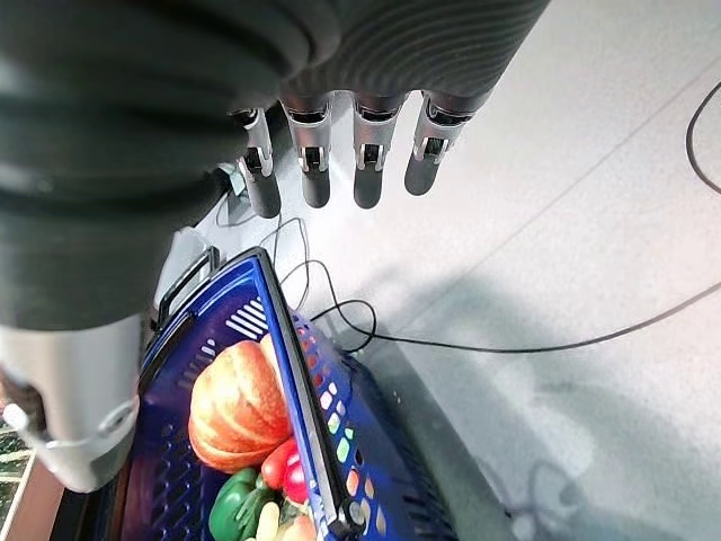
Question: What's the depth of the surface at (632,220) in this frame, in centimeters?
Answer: The camera is 60.4 cm from the surface at (632,220).

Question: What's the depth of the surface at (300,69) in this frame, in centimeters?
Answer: The camera is 6.8 cm from the surface at (300,69).

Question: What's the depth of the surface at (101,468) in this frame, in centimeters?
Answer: The camera is 7.4 cm from the surface at (101,468).

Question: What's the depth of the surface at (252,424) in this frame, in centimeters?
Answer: The camera is 46.4 cm from the surface at (252,424).

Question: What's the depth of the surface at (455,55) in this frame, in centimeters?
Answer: The camera is 7.9 cm from the surface at (455,55).

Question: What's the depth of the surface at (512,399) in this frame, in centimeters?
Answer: The camera is 56.5 cm from the surface at (512,399).

